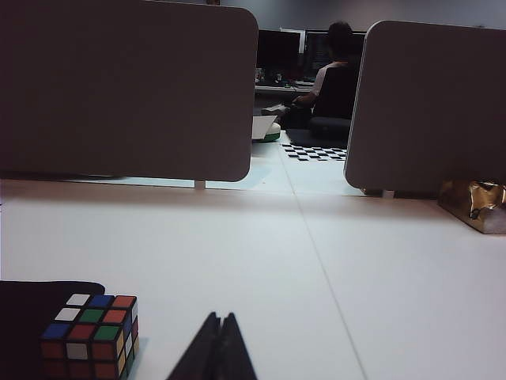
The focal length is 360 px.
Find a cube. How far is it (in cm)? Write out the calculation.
Position in the image: (90, 340)
Edge pixels: (40, 336), (137, 336)
Span in the image = 137 - 40 = 97 px
True span ≈ 7.9 cm
Depth = focal length × true span / span in the image = 360 × 7.9 / 97 = 29.3 cm
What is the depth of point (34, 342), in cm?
33.3
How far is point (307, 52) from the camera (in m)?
4.15
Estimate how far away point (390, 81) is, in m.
0.69
